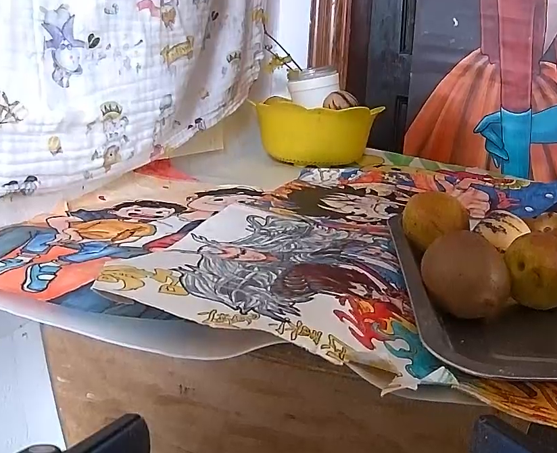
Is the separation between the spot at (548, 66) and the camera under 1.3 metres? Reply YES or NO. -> YES
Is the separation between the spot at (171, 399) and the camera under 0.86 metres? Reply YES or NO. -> YES
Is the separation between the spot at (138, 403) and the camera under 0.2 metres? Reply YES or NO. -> NO
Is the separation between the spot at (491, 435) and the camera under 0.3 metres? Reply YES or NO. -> YES
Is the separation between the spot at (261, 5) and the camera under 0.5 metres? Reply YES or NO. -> NO
